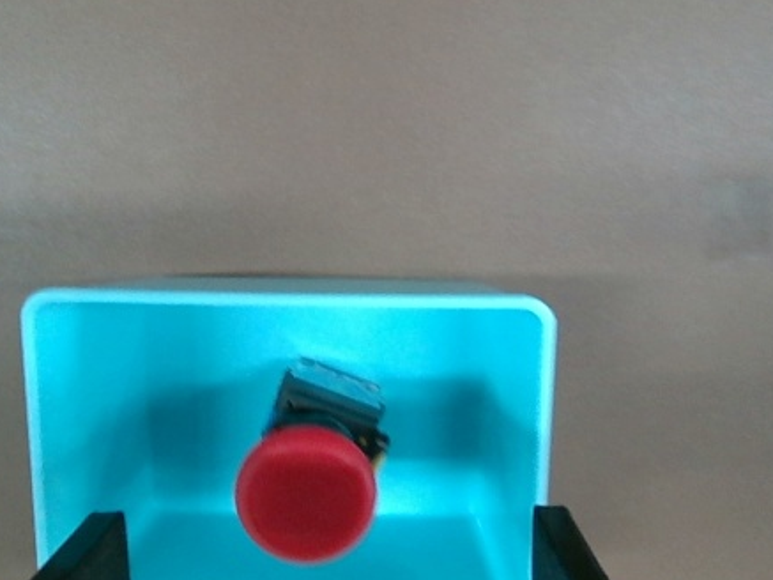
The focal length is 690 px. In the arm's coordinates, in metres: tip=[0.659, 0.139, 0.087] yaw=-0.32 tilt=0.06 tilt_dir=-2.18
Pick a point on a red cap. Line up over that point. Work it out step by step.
Red cap: pixel (308, 492)
Going straight down, the gripper lands at: (339, 489)
Gap right in the picture ≈ -0.008 m
Gap up in the picture ≈ -0.001 m
Picture right, in the arm's axes = (cos(yaw), sin(yaw)) = (cos(-0.32), sin(-0.32)) = (0.949, -0.315)
Picture up, in the arm's axes = (-sin(yaw), cos(yaw)) = (0.315, 0.949)
Move = gap right · picture right + gap up · picture up = -0.008 · (0.949, -0.315) + (-0.001) · (0.315, 0.949) = (-0.008, 0.002) m
New position = tip + move = (0.659, 0.139) + (-0.008, 0.002) = (0.651, 0.141) m
Length of the move = √((-0.008)² + 0.002²) = 0.008 m
Lined up before the move (within 0.02 m)? 0.008 < 0.02, so yes
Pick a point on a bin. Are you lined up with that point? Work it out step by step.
Bin: pixel (283, 301)
Going straight down, the gripper lands at: (339, 489)
Gap right in the picture ≈ -0.015 m
Gap up in the picture ≈ 0.049 m
Picture right, in the arm's axes = (cos(yaw), sin(yaw)) = (cos(-0.32), sin(-0.32)) = (0.949, -0.315)
Picture up, in the arm's axes = (-sin(yaw), cos(yaw)) = (0.315, 0.949)
Move = gap right · picture right + gap up · picture up = -0.015 · (0.949, -0.315) + 0.049 · (0.315, 0.949) = (0.001, 0.051) m
New position = tip + move = (0.659, 0.139) + (0.001, 0.051) = (0.660, 0.190) m
Length of the move = √(0.001² + 0.051²) = 0.051 m
Lined up (within 0.02 m)? 0.051 ≥ 0.02, so no
